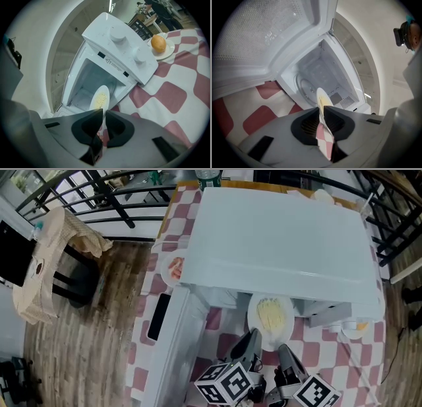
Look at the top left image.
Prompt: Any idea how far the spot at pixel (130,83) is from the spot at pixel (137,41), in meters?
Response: 0.127 meters

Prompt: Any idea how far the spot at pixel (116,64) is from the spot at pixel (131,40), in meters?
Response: 0.075 meters

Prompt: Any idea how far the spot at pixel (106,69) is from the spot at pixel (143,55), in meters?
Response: 0.106 meters

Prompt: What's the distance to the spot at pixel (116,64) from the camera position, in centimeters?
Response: 13.9 centimeters

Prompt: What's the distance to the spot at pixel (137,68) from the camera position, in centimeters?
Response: 11.3 centimeters

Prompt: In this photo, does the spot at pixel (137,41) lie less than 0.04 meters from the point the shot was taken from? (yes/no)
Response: no

